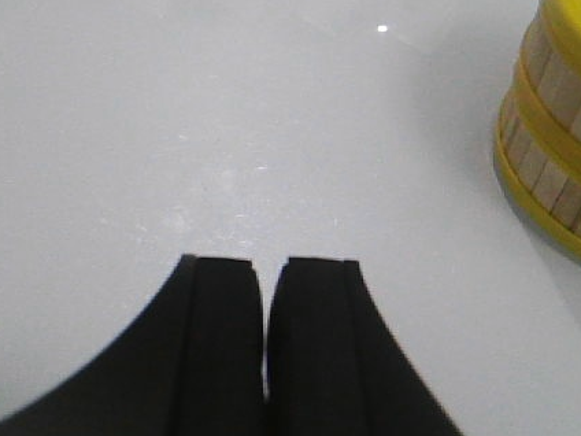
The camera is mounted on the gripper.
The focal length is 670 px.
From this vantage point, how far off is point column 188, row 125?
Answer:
approx. 49.4 cm
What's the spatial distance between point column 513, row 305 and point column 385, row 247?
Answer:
approx. 8.2 cm
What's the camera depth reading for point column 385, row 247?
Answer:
approx. 43.6 cm
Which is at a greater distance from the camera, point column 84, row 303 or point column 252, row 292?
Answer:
point column 84, row 303
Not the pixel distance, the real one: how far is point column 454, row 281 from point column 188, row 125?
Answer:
approx. 21.9 cm
